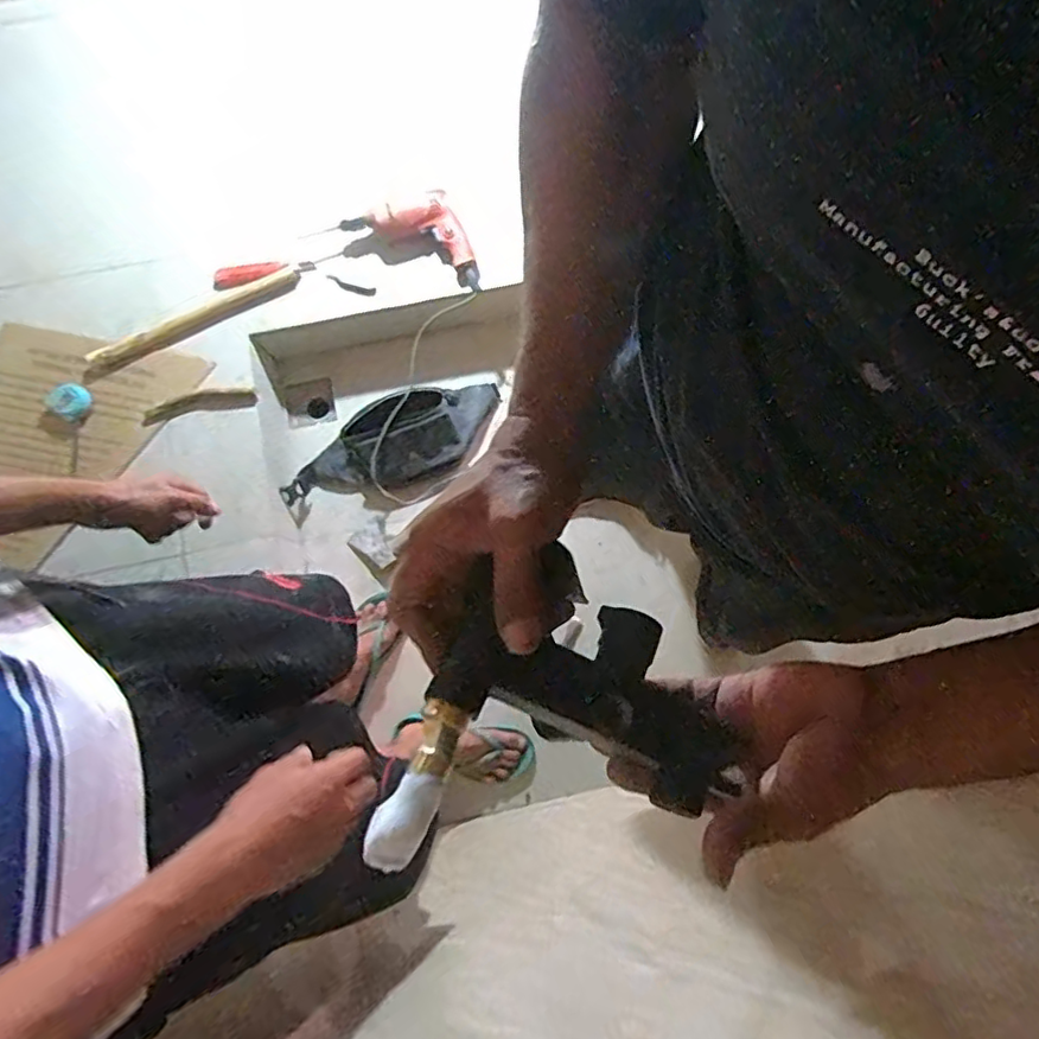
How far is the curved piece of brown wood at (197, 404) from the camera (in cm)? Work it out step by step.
Endpoints: (143, 413), (255, 393)
True size ~ 22.1 cm
Size in the image = sqrt((255 - 143)**2 + (413 - 393)**2) = 114 px
Focal length ~ 670 px
Distance = focal length * true size / size in the image = 670 * 22.1 / 114 = 129.9 cm
